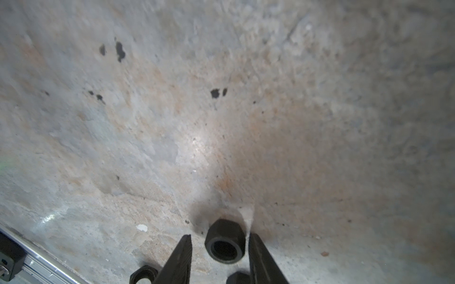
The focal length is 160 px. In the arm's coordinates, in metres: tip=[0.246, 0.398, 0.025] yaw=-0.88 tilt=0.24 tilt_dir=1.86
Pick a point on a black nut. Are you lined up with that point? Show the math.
Black nut: pixel (225, 240)
Going straight down, the gripper lands at: (218, 243)
Gap right in the picture ~ 0.004 m
Gap up in the picture ~ 0.008 m
Picture right, in the arm's axes = (cos(yaw), sin(yaw)) = (cos(-0.88), sin(-0.88)) = (0.637, -0.771)
Picture up, in the arm's axes = (-sin(yaw), cos(yaw)) = (0.771, 0.637)
Move = gap right * picture right + gap up * picture up = 0.004 * (0.637, -0.771) + 0.008 * (0.771, 0.637) = (0.009, 0.002) m
New position = tip + move = (0.246, 0.398) + (0.009, 0.002) = (0.255, 0.400) m
Length of the move = sqrt(0.009**2 + 0.002**2) = 0.009 m
Lined up (within 0.02 m)? 0.009 < 0.02, so yes
